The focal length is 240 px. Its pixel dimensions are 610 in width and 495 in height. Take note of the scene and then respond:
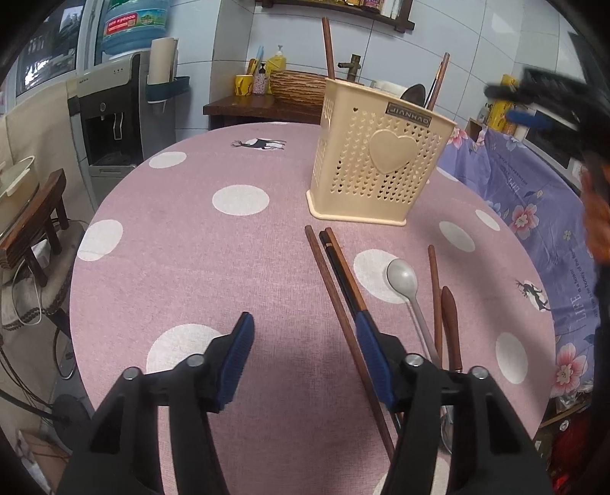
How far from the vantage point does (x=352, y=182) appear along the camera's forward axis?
245 millimetres

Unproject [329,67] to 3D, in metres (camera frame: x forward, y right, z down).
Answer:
(0.193, 0.027, -0.205)

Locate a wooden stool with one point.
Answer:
[34, 228]

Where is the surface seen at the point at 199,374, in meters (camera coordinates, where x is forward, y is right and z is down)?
(0.067, -0.037, 0.041)

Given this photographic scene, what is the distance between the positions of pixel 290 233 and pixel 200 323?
5.19 inches

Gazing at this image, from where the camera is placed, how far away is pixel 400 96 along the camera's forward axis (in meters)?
0.593

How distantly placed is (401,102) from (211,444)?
10.22 inches

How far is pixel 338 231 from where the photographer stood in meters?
0.264

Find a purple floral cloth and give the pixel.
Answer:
[533, 198]

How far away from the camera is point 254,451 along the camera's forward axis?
0.104 metres

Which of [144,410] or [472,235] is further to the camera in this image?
[472,235]

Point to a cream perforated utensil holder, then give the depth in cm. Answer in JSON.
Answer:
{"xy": [381, 163], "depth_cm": 22.4}

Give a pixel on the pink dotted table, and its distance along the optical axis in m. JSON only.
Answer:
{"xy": [190, 247], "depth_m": 0.210}

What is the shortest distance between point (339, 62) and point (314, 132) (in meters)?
0.757

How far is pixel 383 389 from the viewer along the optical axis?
0.233 feet

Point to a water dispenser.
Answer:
(114, 114)

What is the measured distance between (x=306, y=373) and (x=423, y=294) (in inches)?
5.73

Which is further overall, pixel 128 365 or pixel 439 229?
pixel 439 229

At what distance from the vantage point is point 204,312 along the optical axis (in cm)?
16.8

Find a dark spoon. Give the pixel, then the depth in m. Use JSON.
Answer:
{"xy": [413, 93], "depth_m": 0.210}

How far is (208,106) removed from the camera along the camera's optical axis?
0.683m

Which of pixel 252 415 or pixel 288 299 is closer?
pixel 252 415

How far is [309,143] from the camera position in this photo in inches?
18.13
